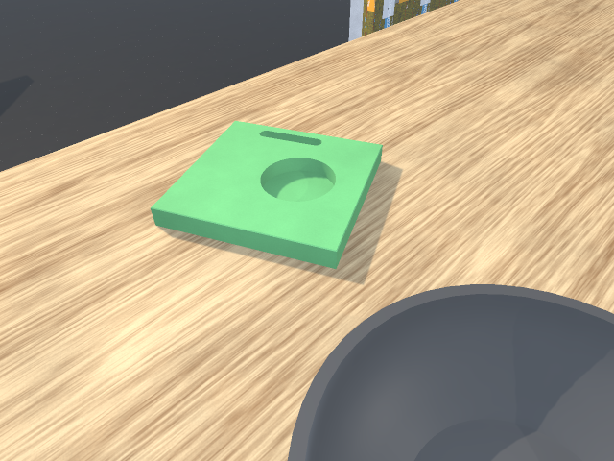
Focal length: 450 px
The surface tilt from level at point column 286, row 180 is 0°.
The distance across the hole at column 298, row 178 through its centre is 47mm.
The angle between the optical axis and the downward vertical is 48°.
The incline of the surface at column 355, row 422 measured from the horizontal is 41°.
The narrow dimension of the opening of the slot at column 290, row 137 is 9mm.
